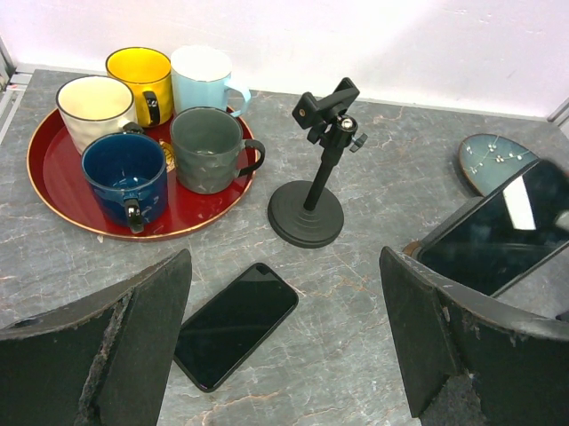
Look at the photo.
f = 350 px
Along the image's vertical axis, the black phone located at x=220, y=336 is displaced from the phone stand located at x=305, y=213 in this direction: down.
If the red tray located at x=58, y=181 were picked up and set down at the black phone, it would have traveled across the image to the right.
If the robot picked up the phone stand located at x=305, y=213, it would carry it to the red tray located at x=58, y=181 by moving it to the left in the frame.
